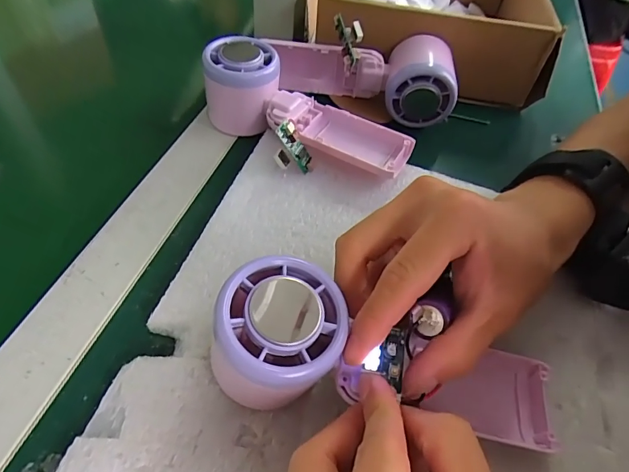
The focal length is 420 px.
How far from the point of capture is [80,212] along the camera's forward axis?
721mm

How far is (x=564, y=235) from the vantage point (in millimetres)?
221

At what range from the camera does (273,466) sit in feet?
0.622

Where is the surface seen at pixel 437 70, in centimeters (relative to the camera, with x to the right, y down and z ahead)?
(9.5, -12.7, 32.6)

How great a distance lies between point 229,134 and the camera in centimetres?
33.6

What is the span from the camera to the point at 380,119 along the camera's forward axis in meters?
0.363

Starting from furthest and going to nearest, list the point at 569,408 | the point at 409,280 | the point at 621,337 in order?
the point at 621,337, the point at 569,408, the point at 409,280

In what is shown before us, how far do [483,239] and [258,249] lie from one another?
0.441 feet

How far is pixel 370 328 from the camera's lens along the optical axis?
0.172 metres

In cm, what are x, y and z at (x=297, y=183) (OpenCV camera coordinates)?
(-1.2, -3.7, 29.8)

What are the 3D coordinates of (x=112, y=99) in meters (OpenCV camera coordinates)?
(-0.348, -0.235, 0.730)

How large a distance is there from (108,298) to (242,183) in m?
0.111

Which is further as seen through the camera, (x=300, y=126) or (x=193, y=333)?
(x=300, y=126)

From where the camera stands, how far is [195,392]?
0.202 meters

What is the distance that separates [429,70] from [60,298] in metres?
0.296

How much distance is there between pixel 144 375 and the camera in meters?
0.204

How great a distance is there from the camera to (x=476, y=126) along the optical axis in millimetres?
377

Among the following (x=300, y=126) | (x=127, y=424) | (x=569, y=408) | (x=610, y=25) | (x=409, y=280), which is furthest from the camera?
(x=610, y=25)

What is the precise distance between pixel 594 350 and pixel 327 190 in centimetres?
18.7

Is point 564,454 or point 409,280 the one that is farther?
point 564,454

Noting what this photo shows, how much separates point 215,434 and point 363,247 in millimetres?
109

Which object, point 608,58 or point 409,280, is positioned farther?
point 608,58

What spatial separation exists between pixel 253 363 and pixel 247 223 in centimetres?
12.5
